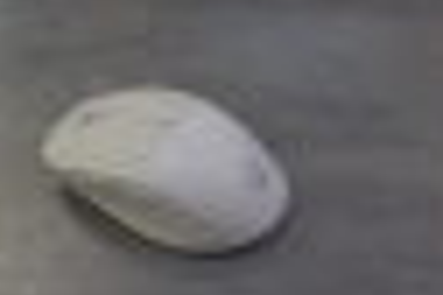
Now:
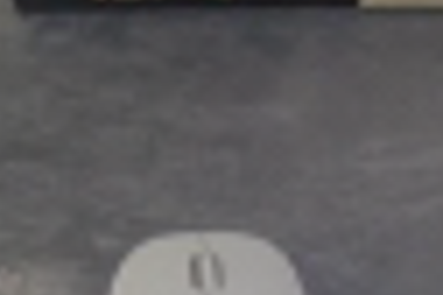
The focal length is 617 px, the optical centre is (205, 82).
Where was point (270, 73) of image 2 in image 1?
out of view
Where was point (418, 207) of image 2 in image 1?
[368, 46]
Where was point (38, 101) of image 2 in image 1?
out of view
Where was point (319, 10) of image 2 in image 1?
out of view
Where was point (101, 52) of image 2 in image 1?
out of view
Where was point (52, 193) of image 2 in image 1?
[135, 18]
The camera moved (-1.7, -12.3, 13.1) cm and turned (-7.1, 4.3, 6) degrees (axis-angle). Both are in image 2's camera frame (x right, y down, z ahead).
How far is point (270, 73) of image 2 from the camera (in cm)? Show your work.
Same point in image 1: out of view, so can't triangulate
Estimated depth ≈ 27.6 cm
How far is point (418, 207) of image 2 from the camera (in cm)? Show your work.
Same point in image 1: (368, 46)
Lens distortion: too large to triangulate
Estimated depth ≈ 22.6 cm
